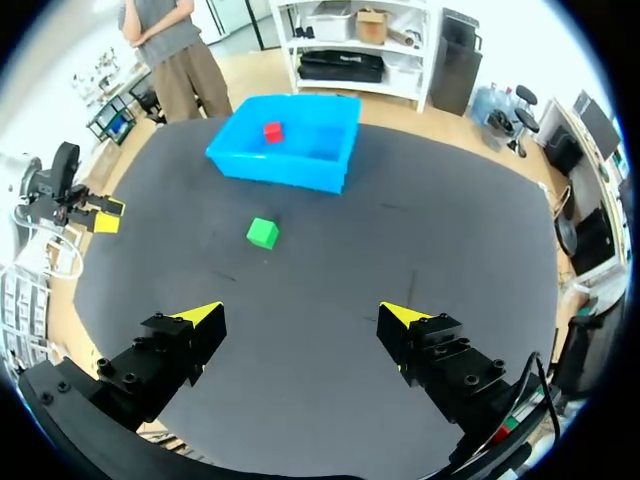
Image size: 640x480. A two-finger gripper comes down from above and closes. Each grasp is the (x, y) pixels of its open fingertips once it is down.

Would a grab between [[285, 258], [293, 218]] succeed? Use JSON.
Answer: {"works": false, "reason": "misses"}

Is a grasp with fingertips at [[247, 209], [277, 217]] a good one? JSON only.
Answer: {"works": false, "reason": "misses"}

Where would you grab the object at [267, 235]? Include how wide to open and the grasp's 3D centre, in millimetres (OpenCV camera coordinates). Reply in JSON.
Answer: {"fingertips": [[261, 255], [269, 217]], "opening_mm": 59, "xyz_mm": [-61, 4, 296]}

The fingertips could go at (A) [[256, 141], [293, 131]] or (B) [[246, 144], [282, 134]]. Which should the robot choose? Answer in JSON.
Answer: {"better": "A", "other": "blocked"}

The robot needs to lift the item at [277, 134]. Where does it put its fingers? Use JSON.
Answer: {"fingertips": [[262, 139], [288, 134]]}

